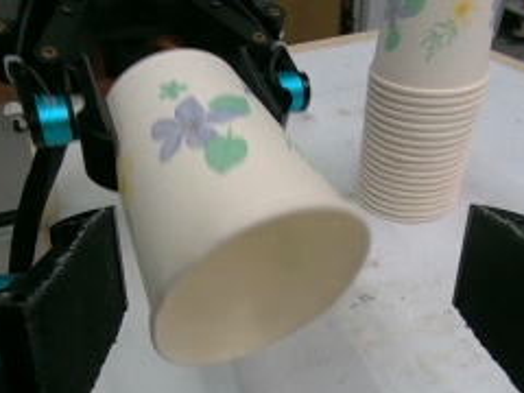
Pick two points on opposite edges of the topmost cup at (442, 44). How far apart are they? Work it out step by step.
Actual size ~ 6.1 cm
Edge pixels: (378, 44), (490, 44)
Apparent size = 490 - 378 = 112 px
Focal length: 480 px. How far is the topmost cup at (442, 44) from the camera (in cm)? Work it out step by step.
Depth = focal length * actual size / apparent size = 480 * 6.1 / 112 = 26.1 cm
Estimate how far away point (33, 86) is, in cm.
15.4
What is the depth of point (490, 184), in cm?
36.2
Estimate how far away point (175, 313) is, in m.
0.120
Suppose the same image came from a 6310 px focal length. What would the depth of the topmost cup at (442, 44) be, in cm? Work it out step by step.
Depth = focal length * actual size / apparent size = 6310 * 6.1 / 112 = 343.7 cm
